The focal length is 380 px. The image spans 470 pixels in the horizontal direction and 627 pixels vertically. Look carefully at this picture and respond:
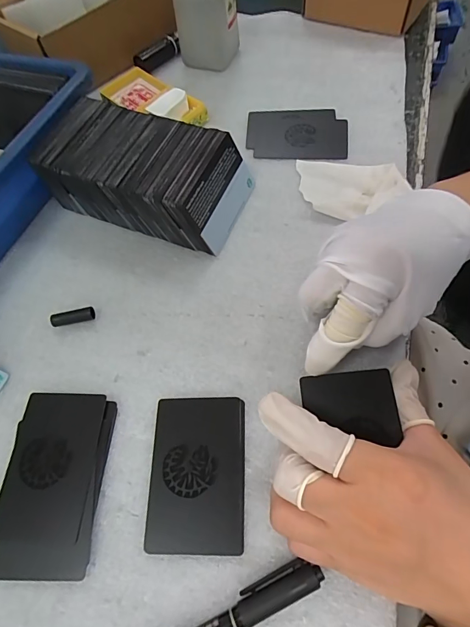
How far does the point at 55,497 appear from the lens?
0.224 m

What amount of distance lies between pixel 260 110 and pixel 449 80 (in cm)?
151.4

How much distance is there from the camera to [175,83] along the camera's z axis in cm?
41.5

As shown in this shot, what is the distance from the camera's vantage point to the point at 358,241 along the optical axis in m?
0.217

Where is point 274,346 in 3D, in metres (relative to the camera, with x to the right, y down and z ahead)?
(0.027, 0.023, 0.264)

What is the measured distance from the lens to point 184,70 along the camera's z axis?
16.65 inches

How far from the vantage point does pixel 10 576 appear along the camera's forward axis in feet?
0.684

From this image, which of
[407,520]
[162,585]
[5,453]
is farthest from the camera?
[5,453]

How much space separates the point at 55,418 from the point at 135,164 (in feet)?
0.623

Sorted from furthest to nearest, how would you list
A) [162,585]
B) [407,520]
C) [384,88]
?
1. [384,88]
2. [162,585]
3. [407,520]

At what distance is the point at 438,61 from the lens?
1.473 m

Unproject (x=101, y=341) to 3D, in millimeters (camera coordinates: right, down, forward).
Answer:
(-97, 20, 277)

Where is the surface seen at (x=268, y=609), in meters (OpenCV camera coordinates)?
(0.017, 0.147, 0.190)

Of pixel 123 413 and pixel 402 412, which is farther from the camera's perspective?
pixel 123 413

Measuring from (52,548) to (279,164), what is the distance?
0.331 metres

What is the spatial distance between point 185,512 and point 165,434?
4.6cm

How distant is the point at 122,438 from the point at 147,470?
27 millimetres

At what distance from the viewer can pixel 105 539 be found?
217mm

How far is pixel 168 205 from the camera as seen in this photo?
0.274 meters

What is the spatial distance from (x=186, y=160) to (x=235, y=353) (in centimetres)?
15.1

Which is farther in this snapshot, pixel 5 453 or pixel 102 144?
pixel 102 144

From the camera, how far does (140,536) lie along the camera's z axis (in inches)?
8.53

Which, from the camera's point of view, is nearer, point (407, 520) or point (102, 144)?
point (407, 520)
